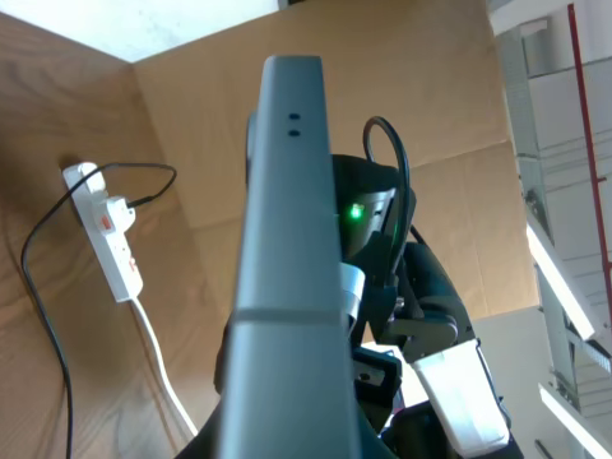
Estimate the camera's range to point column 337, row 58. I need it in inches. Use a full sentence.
The range from the camera to point column 337, row 58 is 36.7 inches.
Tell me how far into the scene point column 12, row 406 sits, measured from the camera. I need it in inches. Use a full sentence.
Along the camera's viewing axis, point column 12, row 406 is 14.6 inches out.
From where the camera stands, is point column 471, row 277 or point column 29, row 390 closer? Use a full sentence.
In the comparison between point column 471, row 277 and point column 29, row 390, the closer to the camera is point column 29, row 390.
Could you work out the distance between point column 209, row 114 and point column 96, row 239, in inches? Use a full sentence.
As the crow flies, point column 209, row 114 to point column 96, row 239 is 19.6 inches.
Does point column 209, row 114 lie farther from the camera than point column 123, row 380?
Yes.
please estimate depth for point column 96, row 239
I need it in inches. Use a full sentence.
Point column 96, row 239 is at a depth of 22.7 inches.
